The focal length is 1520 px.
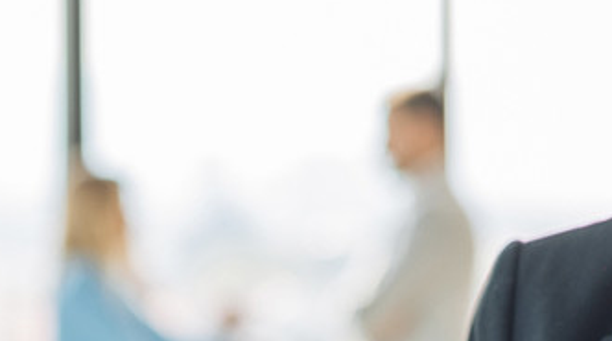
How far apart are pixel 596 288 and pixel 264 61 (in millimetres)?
3746

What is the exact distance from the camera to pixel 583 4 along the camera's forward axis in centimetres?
486

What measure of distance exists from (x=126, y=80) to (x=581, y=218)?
5.09ft

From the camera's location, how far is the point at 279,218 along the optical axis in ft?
16.4

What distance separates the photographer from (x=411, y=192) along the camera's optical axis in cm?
375

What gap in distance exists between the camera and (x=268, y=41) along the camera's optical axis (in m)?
4.94

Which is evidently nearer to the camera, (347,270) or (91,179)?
(91,179)

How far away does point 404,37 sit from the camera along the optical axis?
5036mm

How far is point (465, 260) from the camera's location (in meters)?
3.73

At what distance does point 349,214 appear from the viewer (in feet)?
16.4

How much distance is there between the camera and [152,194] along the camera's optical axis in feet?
16.1

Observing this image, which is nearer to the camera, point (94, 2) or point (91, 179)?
point (91, 179)

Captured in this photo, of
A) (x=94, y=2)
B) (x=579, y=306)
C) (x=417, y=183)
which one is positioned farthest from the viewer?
(x=94, y=2)

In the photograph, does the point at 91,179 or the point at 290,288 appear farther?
the point at 290,288

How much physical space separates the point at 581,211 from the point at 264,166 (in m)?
1.06

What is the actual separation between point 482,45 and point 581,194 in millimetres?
593

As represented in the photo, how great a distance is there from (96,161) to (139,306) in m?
0.93

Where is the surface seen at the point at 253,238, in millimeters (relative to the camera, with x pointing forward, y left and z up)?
(4976, 171, -223)

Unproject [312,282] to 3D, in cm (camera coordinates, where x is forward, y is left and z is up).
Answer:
(499, -2, -37)

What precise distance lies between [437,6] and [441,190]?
1.44 m

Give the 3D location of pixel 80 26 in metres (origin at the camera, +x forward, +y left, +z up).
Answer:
(4.84, 0.71, 0.45)

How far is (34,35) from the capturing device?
4818 mm

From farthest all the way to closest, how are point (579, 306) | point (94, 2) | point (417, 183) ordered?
point (94, 2), point (417, 183), point (579, 306)
